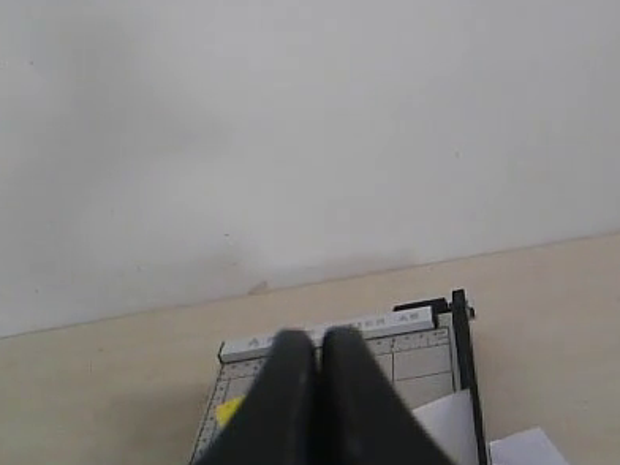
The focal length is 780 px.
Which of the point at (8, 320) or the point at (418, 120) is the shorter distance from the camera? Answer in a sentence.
That's the point at (418, 120).
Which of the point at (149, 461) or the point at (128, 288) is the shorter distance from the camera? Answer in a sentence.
That's the point at (149, 461).
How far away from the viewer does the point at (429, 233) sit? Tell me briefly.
27.7 inches.
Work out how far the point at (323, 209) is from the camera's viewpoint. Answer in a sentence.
Its depth is about 27.7 inches.
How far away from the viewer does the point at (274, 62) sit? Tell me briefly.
Approximately 25.1 inches.
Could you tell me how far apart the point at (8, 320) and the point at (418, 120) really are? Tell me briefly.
roughly 18.4 inches
